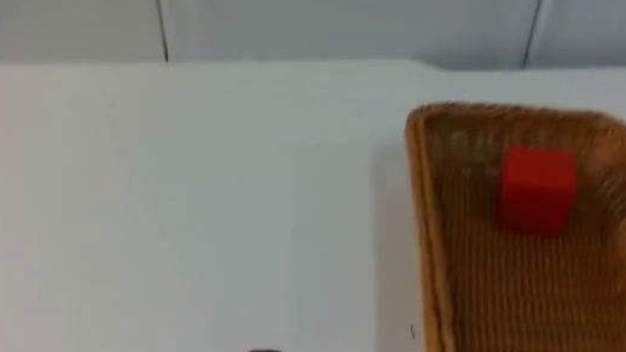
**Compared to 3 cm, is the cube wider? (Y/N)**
Y.

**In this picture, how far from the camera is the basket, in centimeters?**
The depth is 53.7 cm.

